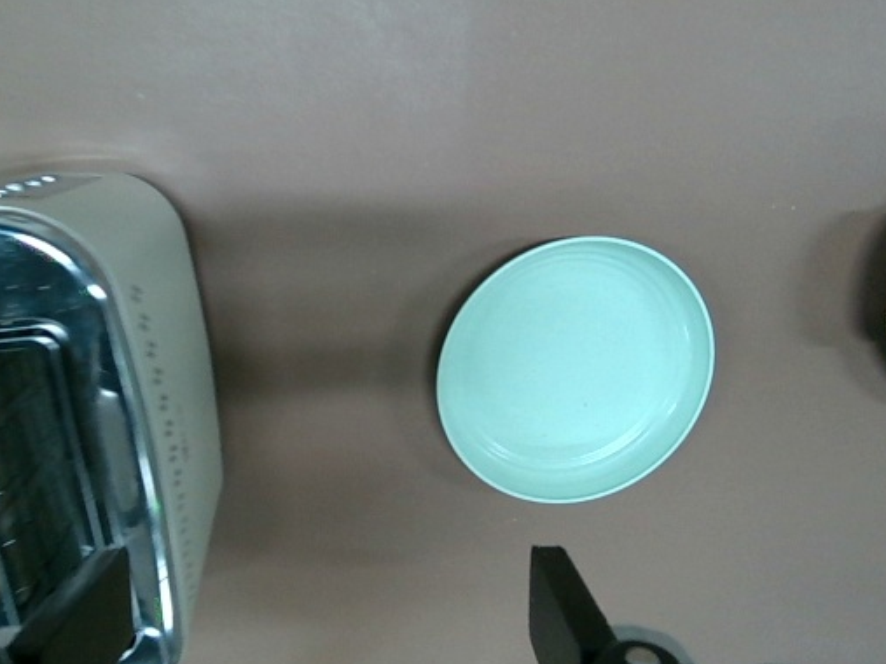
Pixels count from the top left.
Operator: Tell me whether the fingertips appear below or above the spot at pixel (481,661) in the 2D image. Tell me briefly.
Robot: The fingertips appear above the spot at pixel (481,661) in the 2D image.
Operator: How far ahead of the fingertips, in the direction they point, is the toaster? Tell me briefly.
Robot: 12.1 cm along the approach axis.
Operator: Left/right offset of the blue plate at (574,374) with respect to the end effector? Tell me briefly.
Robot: Roughly 15.2 cm right for the blue plate at (574,374).
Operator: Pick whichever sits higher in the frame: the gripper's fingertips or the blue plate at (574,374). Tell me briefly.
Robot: The blue plate at (574,374) is higher in the frame.
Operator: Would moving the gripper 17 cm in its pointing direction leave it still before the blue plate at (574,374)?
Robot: Yes.
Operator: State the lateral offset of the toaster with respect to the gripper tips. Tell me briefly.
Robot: From here, 14.3 cm left.
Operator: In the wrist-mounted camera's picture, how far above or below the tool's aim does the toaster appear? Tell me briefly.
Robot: Nudge it 3.1 cm up.
